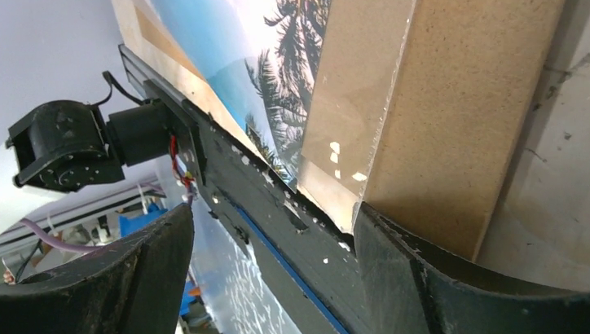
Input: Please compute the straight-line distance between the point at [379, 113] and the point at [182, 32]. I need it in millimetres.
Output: approx. 206 mm
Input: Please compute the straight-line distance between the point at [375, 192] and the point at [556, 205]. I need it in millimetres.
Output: approx. 60 mm
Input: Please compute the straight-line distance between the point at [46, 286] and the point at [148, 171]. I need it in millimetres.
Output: approx. 738 mm
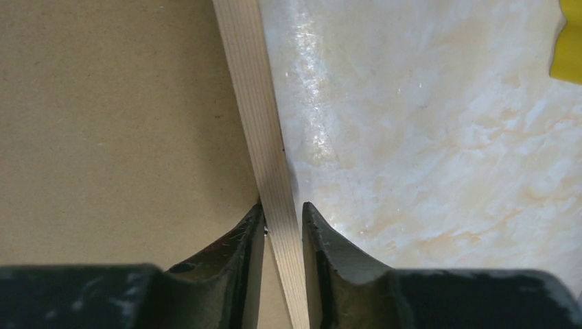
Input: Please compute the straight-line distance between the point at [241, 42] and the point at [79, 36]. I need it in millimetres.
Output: approx. 57 mm
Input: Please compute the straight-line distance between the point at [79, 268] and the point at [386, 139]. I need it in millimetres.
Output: approx. 142 mm
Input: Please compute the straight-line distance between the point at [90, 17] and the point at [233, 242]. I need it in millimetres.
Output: approx. 91 mm
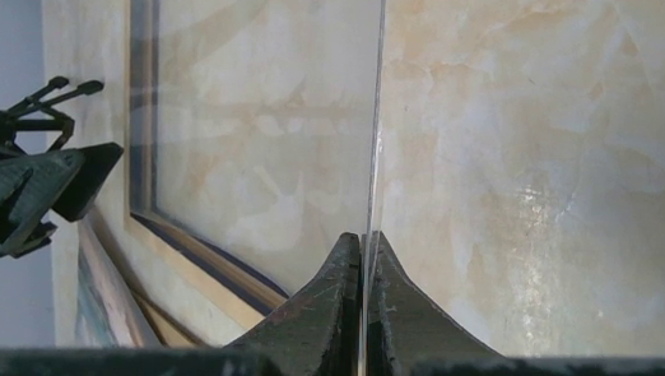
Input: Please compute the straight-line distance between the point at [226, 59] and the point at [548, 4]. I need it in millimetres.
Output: approx. 222 mm
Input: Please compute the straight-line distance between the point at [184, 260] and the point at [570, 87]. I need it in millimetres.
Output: approx. 274 mm
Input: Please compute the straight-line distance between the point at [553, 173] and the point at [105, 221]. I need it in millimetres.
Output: approx. 530 mm
